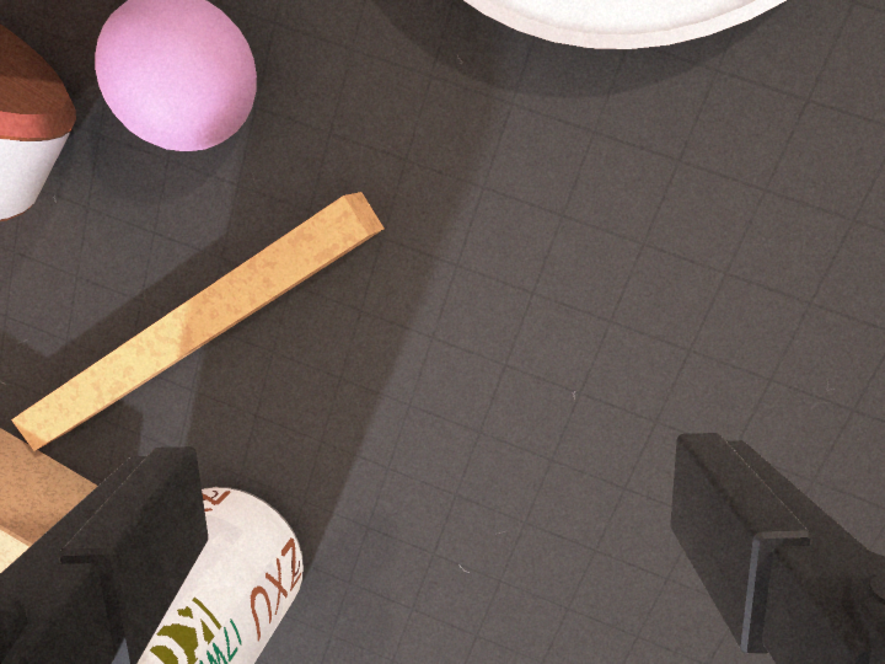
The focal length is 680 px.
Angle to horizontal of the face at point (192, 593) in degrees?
90
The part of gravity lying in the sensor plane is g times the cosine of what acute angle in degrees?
72
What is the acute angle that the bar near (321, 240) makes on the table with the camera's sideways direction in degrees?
32
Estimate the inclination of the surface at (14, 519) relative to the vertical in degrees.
0
